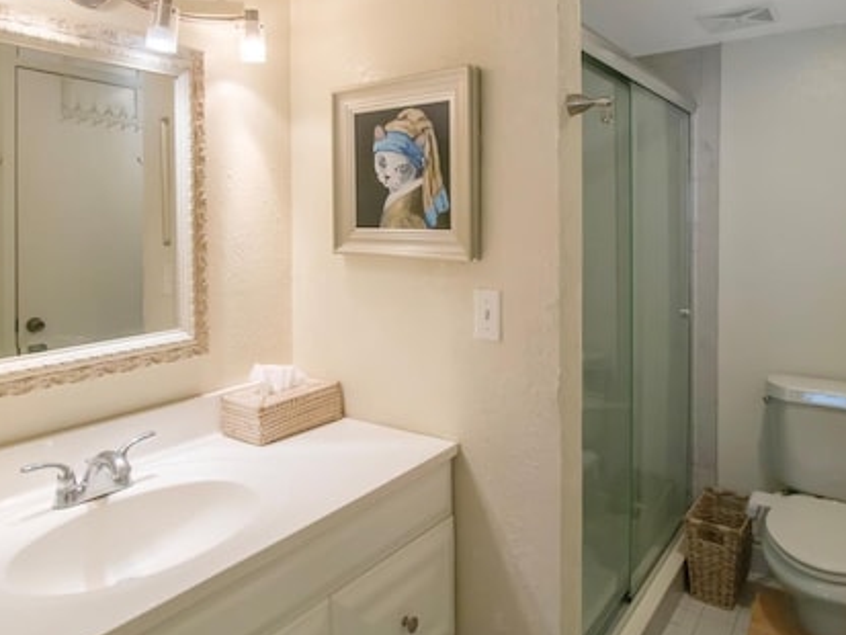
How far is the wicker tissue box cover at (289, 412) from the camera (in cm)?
160.2
